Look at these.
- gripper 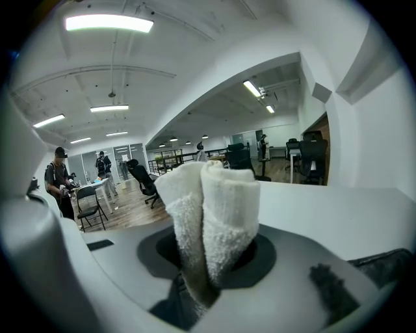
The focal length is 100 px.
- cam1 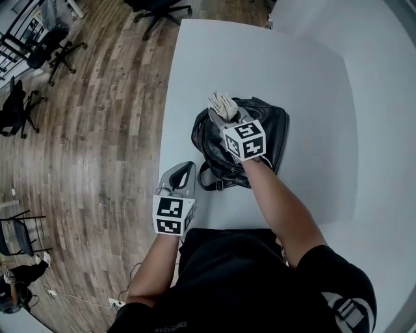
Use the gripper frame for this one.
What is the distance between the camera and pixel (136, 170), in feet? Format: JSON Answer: {"answer_ft": 5.3}
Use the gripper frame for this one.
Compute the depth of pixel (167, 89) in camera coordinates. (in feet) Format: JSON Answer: {"answer_ft": 8.8}
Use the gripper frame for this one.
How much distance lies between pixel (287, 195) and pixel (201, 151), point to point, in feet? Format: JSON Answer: {"answer_ft": 6.2}
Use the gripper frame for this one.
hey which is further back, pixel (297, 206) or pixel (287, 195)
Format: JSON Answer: {"answer": "pixel (287, 195)"}
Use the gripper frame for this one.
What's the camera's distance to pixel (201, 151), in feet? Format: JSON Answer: {"answer_ft": 6.9}
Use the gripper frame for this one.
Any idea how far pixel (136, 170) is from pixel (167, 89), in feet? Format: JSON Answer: {"answer_ft": 9.7}
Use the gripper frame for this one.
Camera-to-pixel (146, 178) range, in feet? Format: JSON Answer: {"answer_ft": 5.8}
